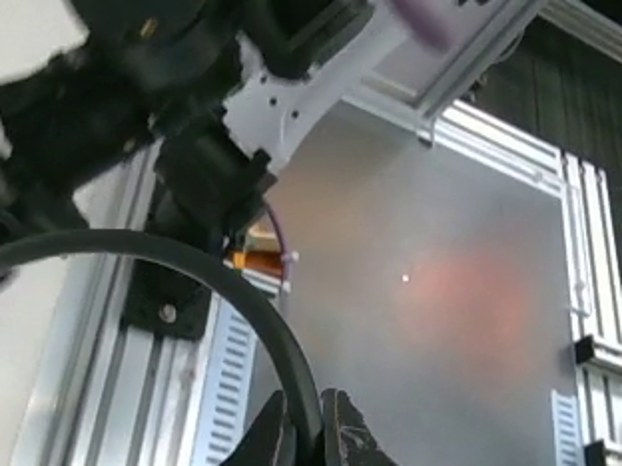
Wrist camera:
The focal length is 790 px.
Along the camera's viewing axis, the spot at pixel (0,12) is 74.3 cm out.
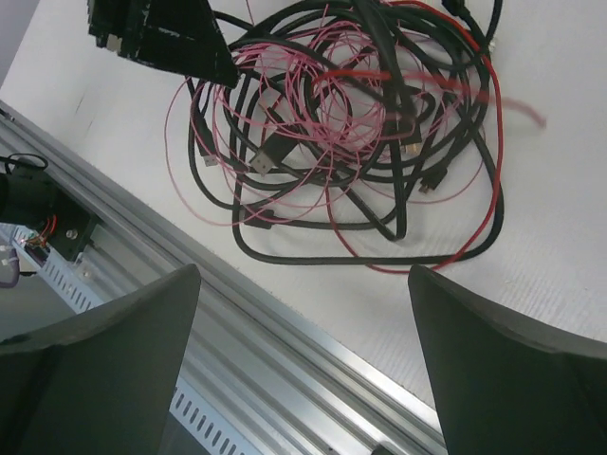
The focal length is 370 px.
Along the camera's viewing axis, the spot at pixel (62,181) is 49.9 cm out.
